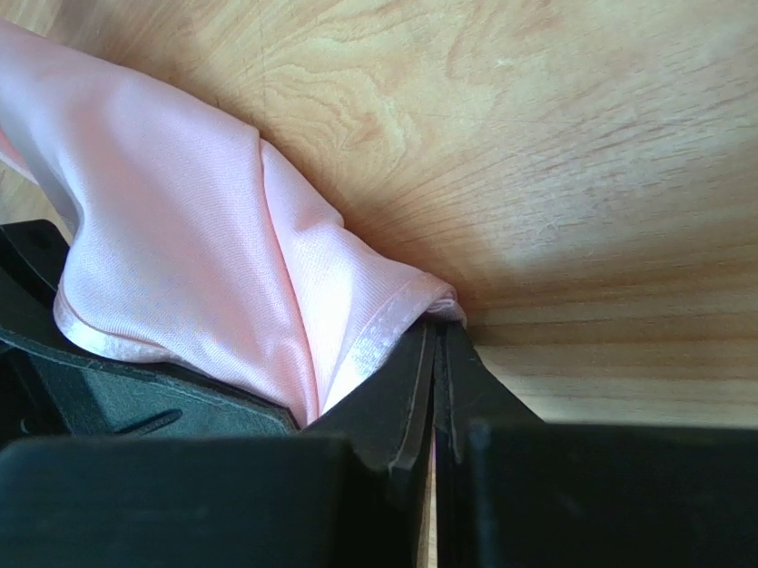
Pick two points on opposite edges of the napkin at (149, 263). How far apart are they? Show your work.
Actual span ≈ 8.0 cm
Edge pixels: (102, 356), (226, 114)
Span in pixels = √((226 − 102)² + (356 − 114)²) = 272 px
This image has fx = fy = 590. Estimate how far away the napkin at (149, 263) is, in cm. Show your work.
Depth = focal length × actual span ÷ span in pixels = 590 × 8.0 ÷ 272 = 17.4 cm
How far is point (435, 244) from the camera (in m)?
0.146
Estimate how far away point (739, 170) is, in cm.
9.2
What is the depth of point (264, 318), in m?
0.167
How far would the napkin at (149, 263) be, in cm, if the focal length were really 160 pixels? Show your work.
Depth = focal length × actual span ÷ span in pixels = 160 × 8.0 ÷ 272 = 4.7 cm
